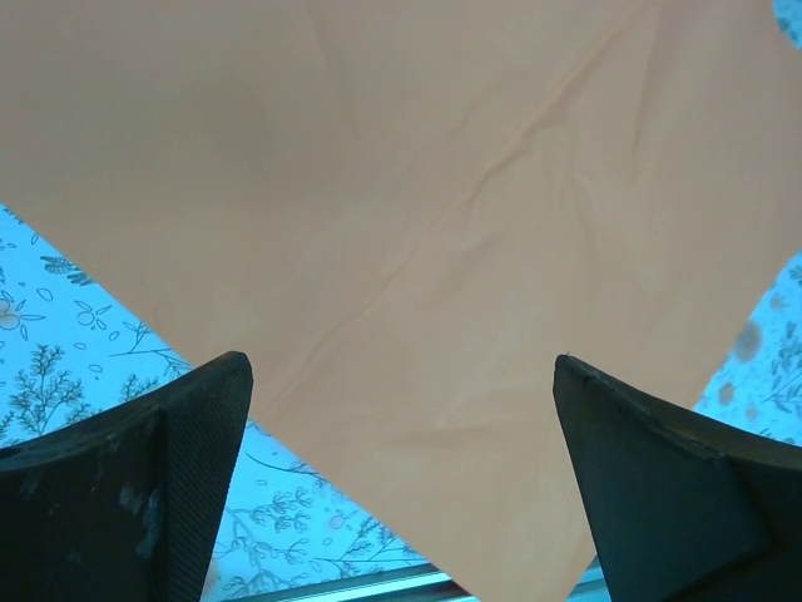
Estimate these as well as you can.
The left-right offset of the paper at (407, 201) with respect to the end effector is 0.004 metres to the right.
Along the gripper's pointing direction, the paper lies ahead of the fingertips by 0.193 metres.
